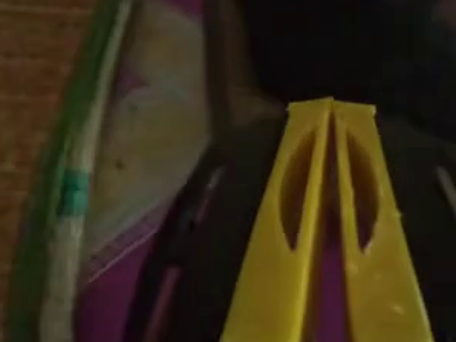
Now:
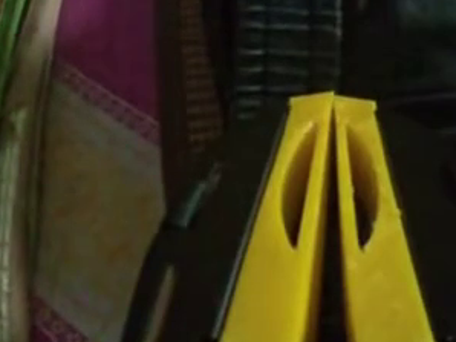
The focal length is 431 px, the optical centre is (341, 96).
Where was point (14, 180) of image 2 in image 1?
[126, 13]
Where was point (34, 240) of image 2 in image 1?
[126, 44]
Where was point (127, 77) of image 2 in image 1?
[186, 1]
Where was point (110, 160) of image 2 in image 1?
[174, 26]
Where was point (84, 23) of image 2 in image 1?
out of view
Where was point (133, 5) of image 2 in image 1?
out of view
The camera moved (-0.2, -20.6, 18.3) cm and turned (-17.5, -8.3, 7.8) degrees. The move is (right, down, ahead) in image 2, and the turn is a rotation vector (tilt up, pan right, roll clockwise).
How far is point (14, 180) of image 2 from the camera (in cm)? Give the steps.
Match in image 1: (126, 13)
Lens distortion: too large to triangulate
Estimated depth: about 17.5 cm
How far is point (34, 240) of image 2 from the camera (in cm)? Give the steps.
Match in image 1: (126, 44)
Lens distortion: too large to triangulate
Estimated depth: about 17.6 cm
